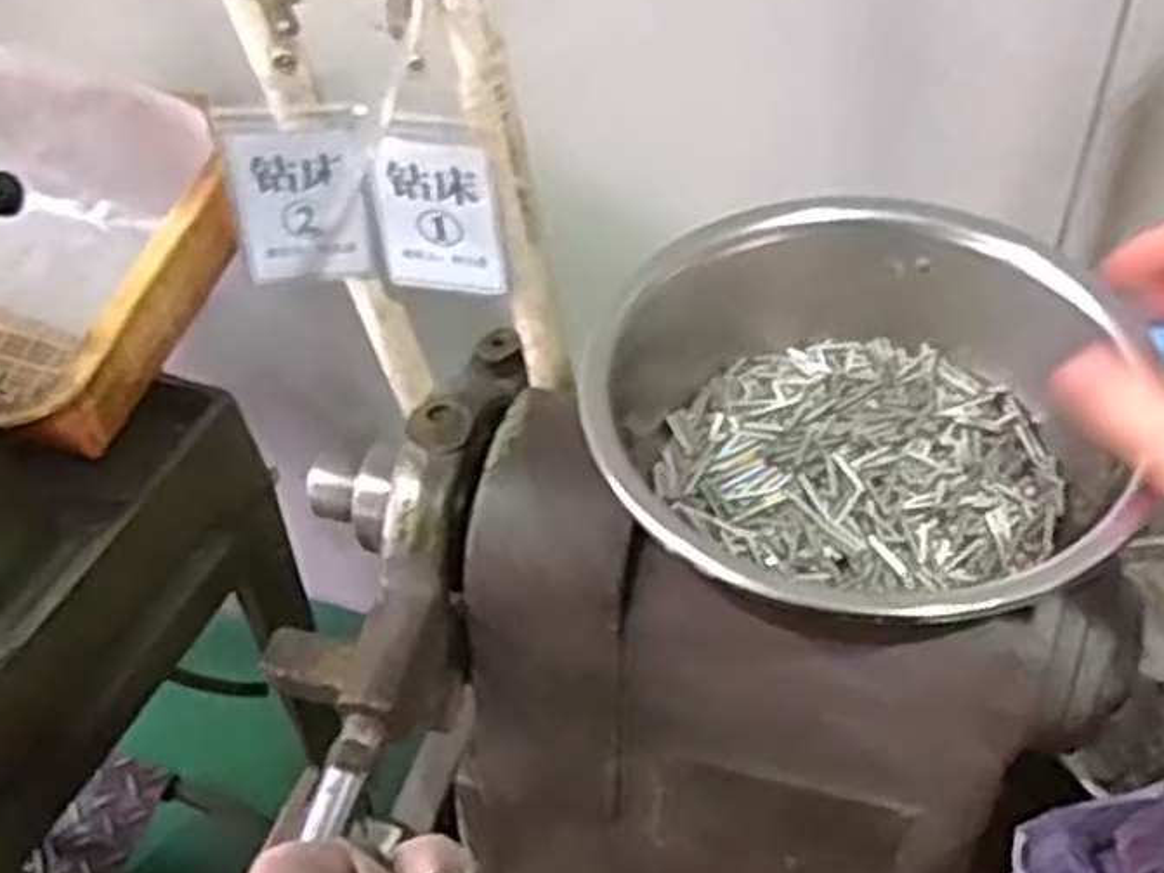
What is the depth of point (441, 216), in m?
0.613
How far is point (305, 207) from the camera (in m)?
0.616
